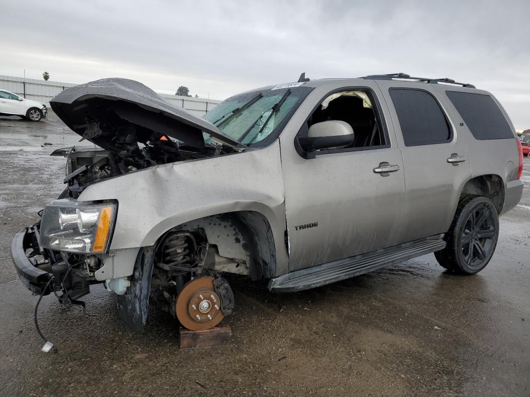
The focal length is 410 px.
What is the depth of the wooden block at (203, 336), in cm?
287.1
